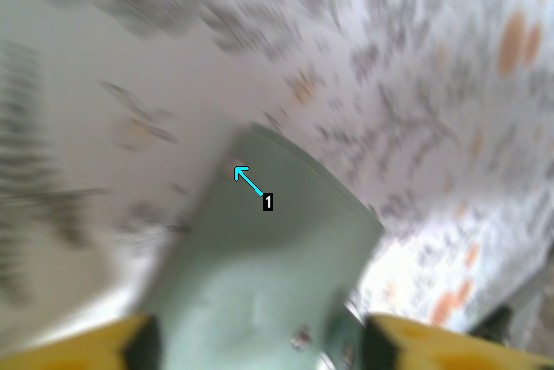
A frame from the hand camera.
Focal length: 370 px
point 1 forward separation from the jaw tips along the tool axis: 4 centimetres.
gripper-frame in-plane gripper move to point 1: Left 1 centimetre, up 3 centimetres.
